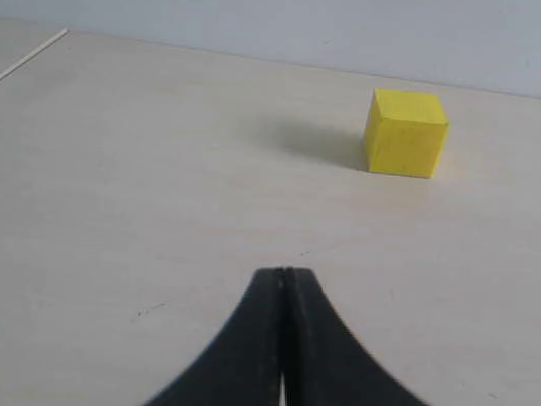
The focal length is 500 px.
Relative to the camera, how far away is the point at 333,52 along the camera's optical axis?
0.646m

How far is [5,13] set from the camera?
70.4 cm

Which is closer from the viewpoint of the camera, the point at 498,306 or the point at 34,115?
the point at 498,306

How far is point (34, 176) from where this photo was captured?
0.436 metres

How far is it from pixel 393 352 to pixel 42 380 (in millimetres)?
205

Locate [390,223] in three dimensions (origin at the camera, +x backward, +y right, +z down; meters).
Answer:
(-0.420, 0.100, 0.017)

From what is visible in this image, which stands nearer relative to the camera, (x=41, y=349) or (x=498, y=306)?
(x=41, y=349)

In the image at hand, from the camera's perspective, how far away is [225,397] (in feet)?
0.227

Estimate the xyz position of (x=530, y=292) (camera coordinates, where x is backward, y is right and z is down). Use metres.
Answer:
(-0.370, 0.188, 0.064)

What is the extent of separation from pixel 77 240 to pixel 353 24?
0.421 m

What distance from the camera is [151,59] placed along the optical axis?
0.646 metres

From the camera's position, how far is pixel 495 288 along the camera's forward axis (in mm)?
371

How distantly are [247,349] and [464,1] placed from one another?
60.0cm

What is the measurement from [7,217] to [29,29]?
403mm

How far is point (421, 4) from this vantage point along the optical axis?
0.585m

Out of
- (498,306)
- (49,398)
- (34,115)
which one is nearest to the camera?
(49,398)

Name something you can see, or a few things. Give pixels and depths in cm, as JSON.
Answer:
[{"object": "pale tabletop", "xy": [109, 205], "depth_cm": 41.4}, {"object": "yellow cube", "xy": [404, 132], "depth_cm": 44.3}]

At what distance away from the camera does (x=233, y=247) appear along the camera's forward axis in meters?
0.386
